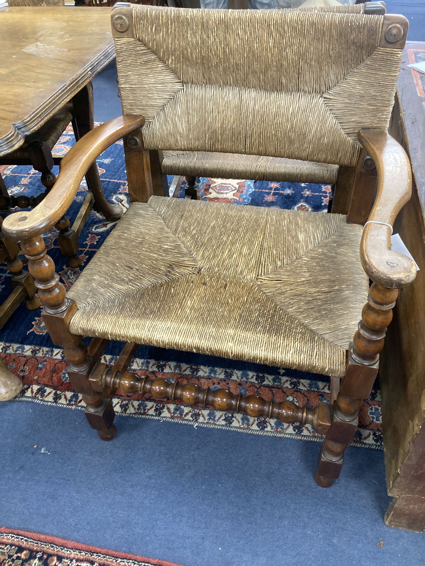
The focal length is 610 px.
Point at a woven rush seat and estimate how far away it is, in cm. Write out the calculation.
Location: (228, 282)
Edges: (81, 275), (366, 291)
Size in the image = sqrt((366 - 81)^2 + (291 - 275)^2) = 285 px
Real size: about 57.0 cm
Distance from the camera = focal length * real size / size in the image = 610 * 57.0 / 285 = 122.0 cm
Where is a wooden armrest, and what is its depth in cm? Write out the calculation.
Location: (386, 210)
Edges: (385, 131), (387, 286)
Size in the image = sqrt((387 - 385)^2 + (286 - 131)^2) = 155 px
Real size: about 26.9 cm
Distance from the camera = focal length * real size / size in the image = 610 * 26.9 / 155 = 105.9 cm
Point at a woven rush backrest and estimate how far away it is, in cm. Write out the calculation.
Location: (255, 79)
Edges: (119, 70), (393, 90)
Size in the image = sqrt((393 - 119)^2 + (90 - 70)^2) = 275 px
Real size: about 58.5 cm
Distance from the camera = focal length * real size / size in the image = 610 * 58.5 / 275 = 129.8 cm
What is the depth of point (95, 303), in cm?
118.3
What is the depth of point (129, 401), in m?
1.510
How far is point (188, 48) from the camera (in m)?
1.291
